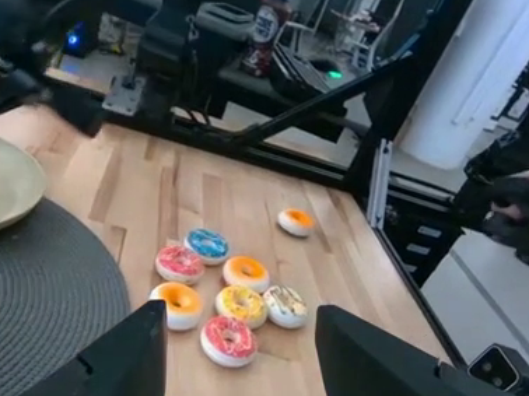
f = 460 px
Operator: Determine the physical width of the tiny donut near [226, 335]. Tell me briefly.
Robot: 45 mm
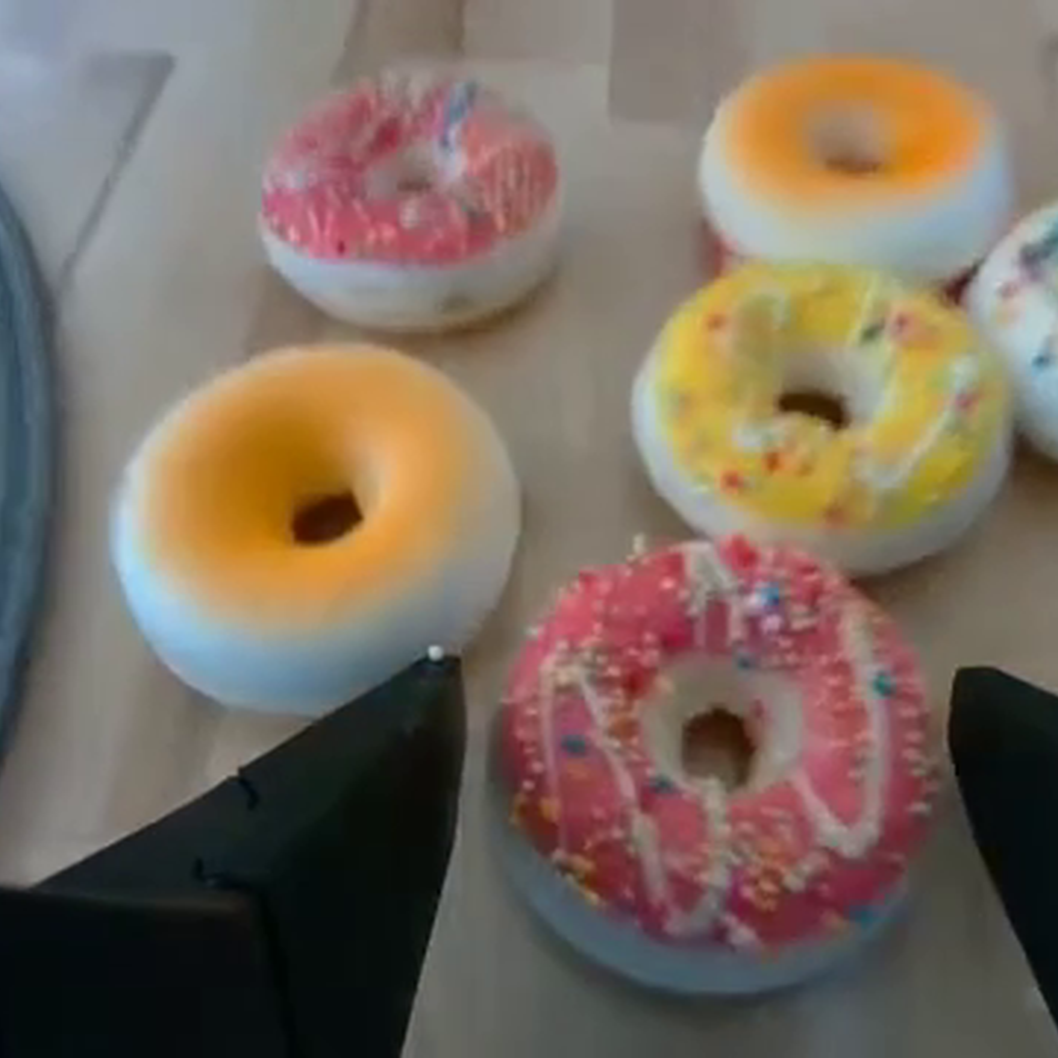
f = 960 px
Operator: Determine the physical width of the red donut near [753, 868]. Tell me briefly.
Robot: 45 mm
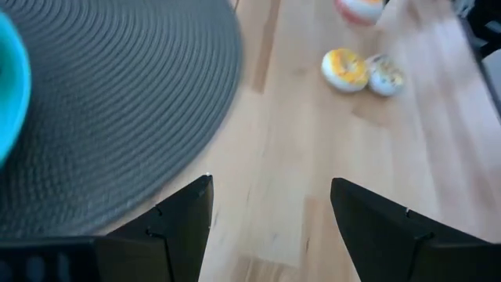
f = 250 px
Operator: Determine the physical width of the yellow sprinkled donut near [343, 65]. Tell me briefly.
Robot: 48 mm
